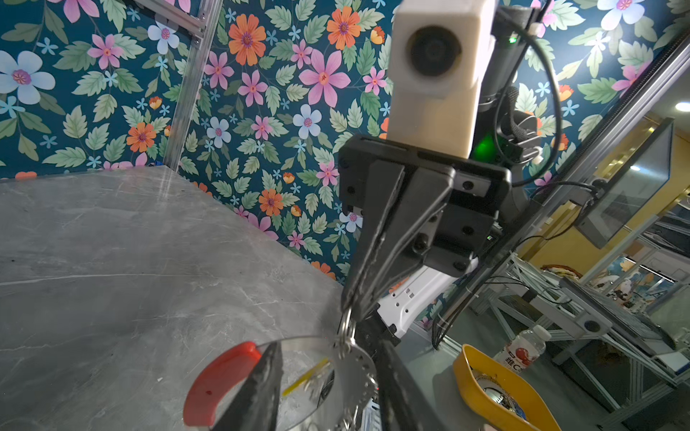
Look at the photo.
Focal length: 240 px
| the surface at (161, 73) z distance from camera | 66.2 cm |
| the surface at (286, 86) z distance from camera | 68.9 cm |
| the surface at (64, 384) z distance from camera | 28.8 cm |
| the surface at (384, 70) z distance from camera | 61.7 cm |
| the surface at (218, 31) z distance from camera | 69.4 cm |
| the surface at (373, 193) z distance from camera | 14.0 cm |
